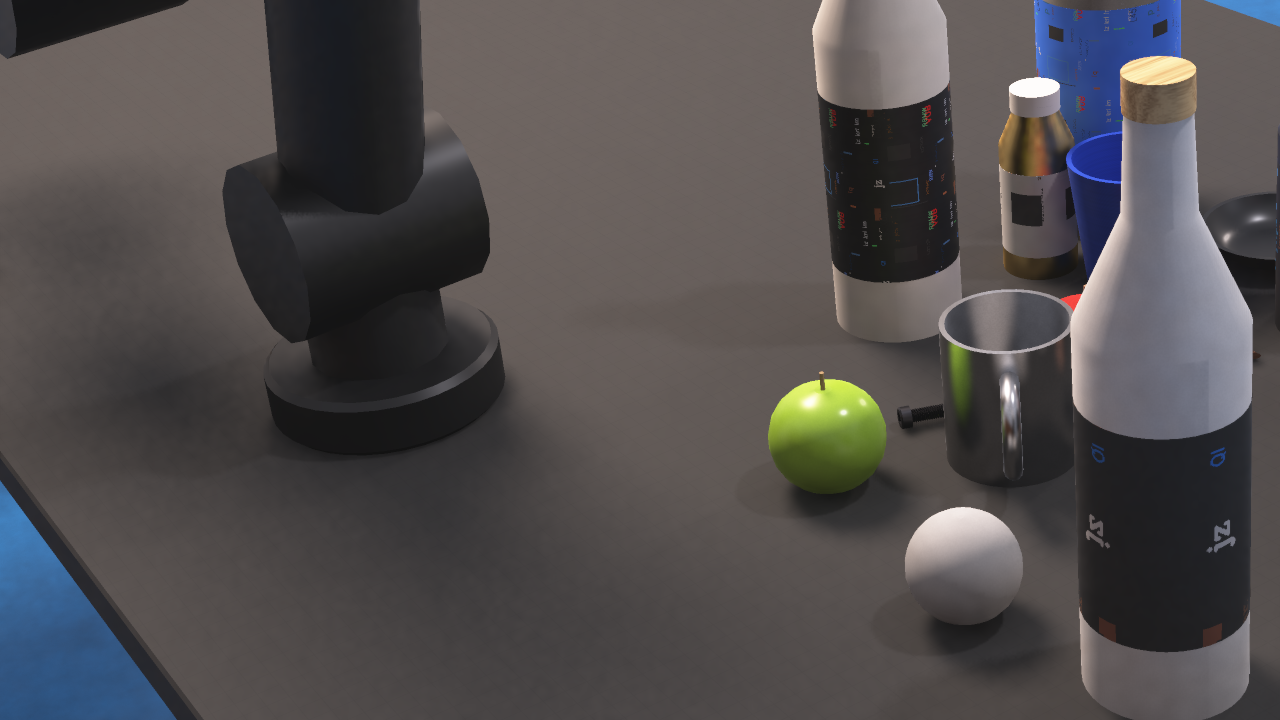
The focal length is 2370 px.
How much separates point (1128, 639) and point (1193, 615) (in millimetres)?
32

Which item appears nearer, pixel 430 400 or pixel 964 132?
pixel 430 400

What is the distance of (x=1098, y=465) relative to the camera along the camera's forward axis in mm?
1019

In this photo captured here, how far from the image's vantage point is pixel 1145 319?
97.7 centimetres

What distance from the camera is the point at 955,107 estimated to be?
1.696 metres

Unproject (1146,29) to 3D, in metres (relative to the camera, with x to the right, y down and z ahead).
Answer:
(0.303, -0.198, 1.417)

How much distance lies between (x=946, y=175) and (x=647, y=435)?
230 millimetres

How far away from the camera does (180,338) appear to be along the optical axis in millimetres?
1517

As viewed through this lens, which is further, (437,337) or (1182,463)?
(437,337)

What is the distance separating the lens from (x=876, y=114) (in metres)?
1.333

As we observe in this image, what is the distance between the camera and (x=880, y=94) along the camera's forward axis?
132.7cm

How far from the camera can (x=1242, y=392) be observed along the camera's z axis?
998mm

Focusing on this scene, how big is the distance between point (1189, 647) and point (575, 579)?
1.078 feet

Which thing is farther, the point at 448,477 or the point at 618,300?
the point at 618,300

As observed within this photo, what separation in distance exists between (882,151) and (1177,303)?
39.1cm

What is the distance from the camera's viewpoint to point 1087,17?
1.414 metres

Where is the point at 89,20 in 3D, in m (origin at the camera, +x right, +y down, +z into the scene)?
(-0.331, -0.204, 1.425)
